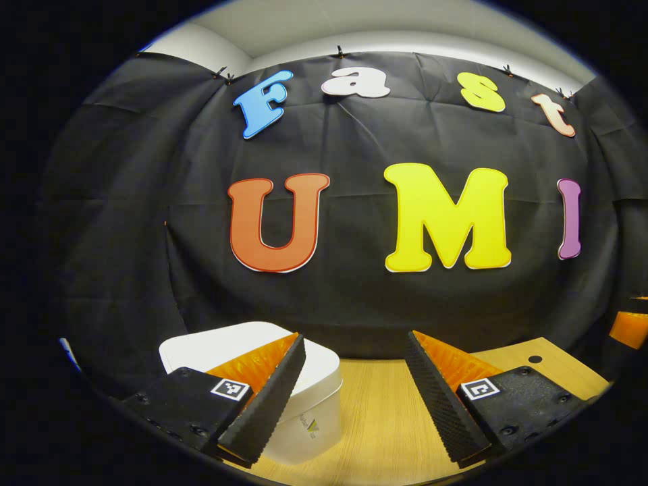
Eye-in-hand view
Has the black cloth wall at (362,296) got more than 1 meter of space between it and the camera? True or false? false
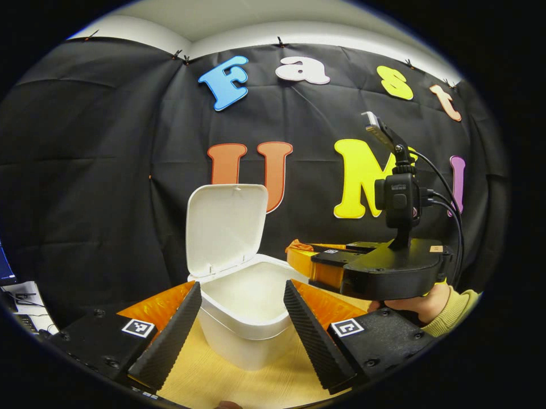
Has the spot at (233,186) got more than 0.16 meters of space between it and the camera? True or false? true
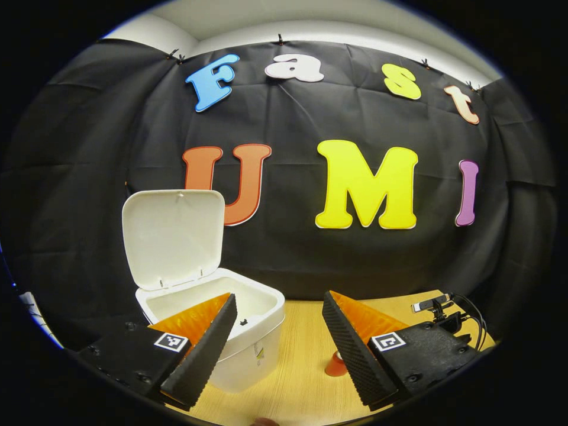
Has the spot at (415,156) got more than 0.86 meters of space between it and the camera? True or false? false
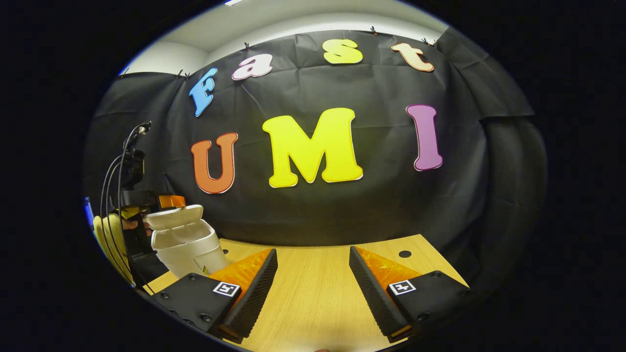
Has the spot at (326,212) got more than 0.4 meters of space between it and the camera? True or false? true
